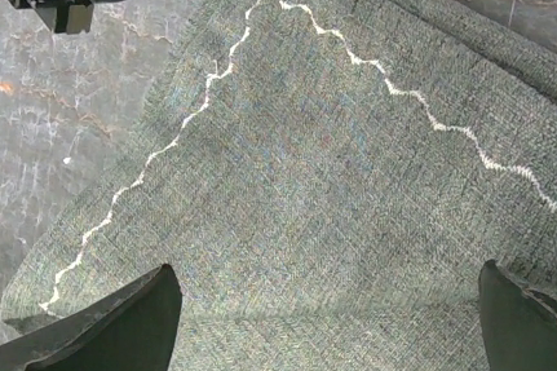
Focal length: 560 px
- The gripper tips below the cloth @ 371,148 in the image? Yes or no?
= Yes
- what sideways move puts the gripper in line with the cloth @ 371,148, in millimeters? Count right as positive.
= 15
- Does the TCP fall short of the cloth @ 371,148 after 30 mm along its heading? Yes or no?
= Yes
